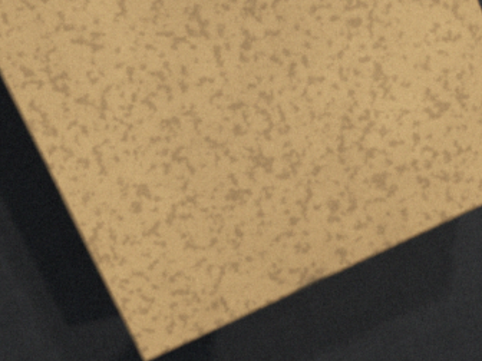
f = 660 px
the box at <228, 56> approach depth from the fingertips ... 0.056 m
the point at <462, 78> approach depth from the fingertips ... 0.055 m
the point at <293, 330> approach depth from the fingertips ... 0.052 m
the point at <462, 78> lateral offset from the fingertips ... right: 0.048 m
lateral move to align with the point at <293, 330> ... right: 0.019 m
